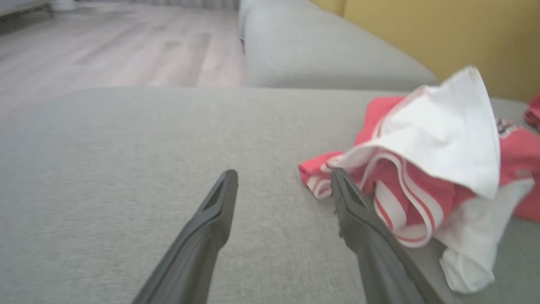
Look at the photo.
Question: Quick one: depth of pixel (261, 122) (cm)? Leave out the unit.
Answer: 32.0

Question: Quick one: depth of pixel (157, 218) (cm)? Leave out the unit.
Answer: 20.0

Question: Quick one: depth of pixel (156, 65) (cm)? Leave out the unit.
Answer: 149.7

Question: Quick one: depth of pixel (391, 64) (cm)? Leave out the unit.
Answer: 70.0

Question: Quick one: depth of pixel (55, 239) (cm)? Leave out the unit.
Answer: 18.2

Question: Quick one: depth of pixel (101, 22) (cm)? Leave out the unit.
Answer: 225.6

